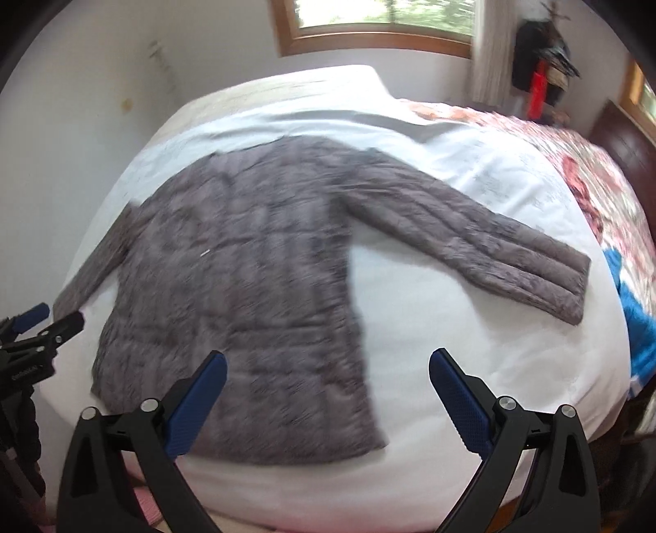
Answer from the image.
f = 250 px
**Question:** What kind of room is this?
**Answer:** It looks like a bedroom with a window.

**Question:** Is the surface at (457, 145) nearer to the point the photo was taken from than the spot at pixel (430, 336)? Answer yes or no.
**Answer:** No

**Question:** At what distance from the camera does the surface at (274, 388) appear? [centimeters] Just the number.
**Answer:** 23.7

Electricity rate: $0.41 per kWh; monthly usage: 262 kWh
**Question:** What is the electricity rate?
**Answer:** $0.41 per kWh

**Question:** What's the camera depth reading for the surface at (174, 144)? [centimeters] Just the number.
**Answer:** 63.7

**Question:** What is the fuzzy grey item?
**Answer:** A long-sleeved sweater

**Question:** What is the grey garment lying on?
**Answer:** The grey garment is lying on a white sheet-like cover.

